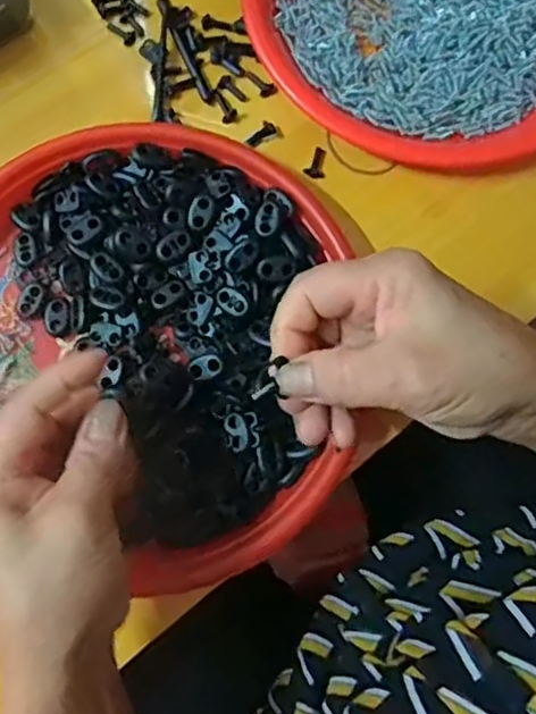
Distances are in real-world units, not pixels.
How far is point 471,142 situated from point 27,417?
0.974 ft

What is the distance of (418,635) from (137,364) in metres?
0.175

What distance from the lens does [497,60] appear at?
0.406 meters

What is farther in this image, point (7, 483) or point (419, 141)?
point (419, 141)

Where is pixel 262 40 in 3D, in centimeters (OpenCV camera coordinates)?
(-0.3, -18.7, 39.1)

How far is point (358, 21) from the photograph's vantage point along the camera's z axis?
0.415 m

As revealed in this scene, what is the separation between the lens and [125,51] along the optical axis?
1.324 ft

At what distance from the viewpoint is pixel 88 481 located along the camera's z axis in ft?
0.909

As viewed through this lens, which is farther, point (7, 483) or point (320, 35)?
point (320, 35)

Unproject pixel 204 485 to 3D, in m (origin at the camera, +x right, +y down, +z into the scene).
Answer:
(-0.032, 0.063, 0.358)

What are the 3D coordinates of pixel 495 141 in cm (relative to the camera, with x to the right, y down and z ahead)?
(13.6, -12.9, 41.5)

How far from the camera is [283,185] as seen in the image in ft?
1.236

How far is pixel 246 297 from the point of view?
0.357 metres

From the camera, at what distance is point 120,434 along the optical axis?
11.62 inches

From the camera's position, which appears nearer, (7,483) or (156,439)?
(7,483)

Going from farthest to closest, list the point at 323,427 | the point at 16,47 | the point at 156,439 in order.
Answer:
the point at 16,47, the point at 156,439, the point at 323,427

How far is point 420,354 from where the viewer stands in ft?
0.876

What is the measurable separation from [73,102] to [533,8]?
0.280 meters

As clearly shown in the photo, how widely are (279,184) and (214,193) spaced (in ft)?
0.123

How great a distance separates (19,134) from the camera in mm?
410

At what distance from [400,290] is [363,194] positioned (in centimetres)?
15.0

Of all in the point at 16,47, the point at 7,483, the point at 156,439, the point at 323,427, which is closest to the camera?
the point at 7,483

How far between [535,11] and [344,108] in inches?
4.90
